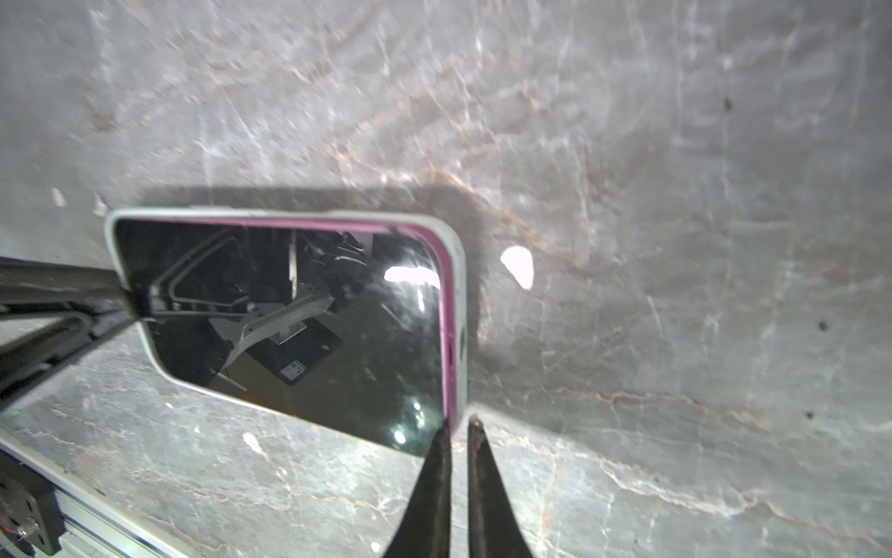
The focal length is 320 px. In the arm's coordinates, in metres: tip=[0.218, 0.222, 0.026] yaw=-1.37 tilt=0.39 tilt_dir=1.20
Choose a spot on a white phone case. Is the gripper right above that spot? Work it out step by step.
White phone case: pixel (462, 309)
Spot straight below the gripper: (469, 410)
Error right in the image: about -0.002 m
Error up in the image: about 0.035 m
Image right, in the arm's axes = (cos(yaw), sin(yaw)) = (cos(-1.37), sin(-1.37)) = (0.199, -0.980)
Image up, in the arm's axes = (-sin(yaw), cos(yaw)) = (0.980, 0.199)
Move = error right * image right + error up * image up = -0.002 * (0.199, -0.980) + 0.035 * (0.980, 0.199) = (0.034, 0.009) m
New position = tip + move = (0.218, 0.222) + (0.034, 0.009) = (0.252, 0.231) m
Distance to move = sqrt(0.034^2 + 0.009^2) = 0.035 m
Lined up (within 0.02 m)? 0.035 >= 0.02, so no
